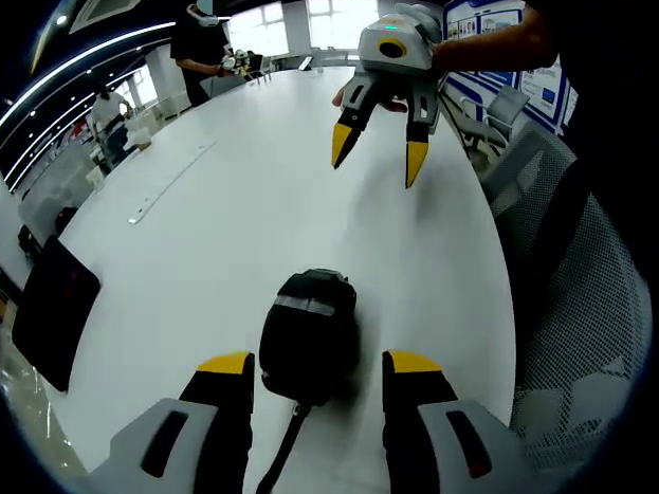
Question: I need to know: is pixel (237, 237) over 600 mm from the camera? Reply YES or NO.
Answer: NO.

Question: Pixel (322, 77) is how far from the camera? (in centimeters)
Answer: Maybe 102.1 cm.

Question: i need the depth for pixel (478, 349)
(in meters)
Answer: It's about 0.167 m away.

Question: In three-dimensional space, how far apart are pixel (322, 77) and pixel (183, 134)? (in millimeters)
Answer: About 860 mm apart.

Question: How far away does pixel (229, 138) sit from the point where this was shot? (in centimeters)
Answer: 49.2 cm or so.

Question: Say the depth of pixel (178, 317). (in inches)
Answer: Its depth is about 7.8 in.

